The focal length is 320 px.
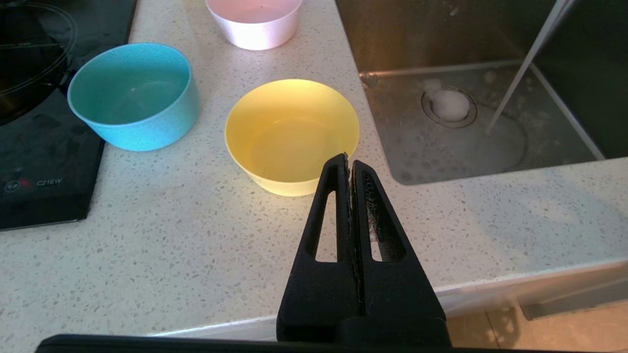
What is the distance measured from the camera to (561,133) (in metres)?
0.601

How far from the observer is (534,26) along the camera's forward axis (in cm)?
66.1

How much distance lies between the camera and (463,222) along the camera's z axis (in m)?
0.291

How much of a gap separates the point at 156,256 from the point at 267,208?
0.339 feet

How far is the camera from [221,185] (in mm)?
308

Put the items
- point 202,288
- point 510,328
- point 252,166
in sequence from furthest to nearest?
point 510,328 → point 252,166 → point 202,288

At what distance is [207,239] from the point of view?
0.921 feet

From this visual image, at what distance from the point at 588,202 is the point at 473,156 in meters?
0.280

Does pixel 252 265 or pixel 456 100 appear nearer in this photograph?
pixel 252 265

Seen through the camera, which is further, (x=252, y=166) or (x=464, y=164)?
(x=464, y=164)

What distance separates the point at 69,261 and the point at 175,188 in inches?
4.10

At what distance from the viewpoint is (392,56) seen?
0.677m

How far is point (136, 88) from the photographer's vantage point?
0.363m

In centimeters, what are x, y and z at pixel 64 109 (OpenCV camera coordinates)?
(-27.8, -7.9, 35.1)

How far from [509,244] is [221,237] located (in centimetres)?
25.5

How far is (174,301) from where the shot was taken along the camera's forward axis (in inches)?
10.02

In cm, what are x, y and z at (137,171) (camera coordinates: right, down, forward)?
(-17.6, -0.9, 31.5)
